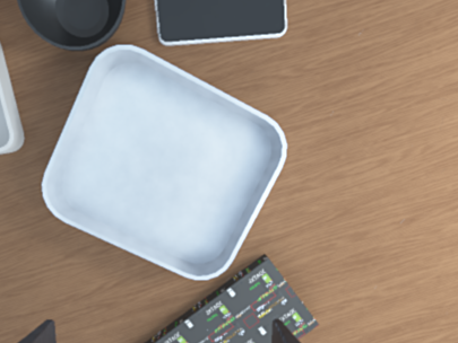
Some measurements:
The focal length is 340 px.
Relative to the jaws, the side-to-side position of the phone at [218, 19] is 40 millimetres right.
Lining my fingers up with the box at [217, 341] takes a sideways move of 41 millimetres right.
Lining up the fingers on the bowl at [74, 20] means moving them 133 millimetres left and 215 millimetres up.
Measured left/right from the fingertips, the bin at [162, 164] sits 32 millimetres left.
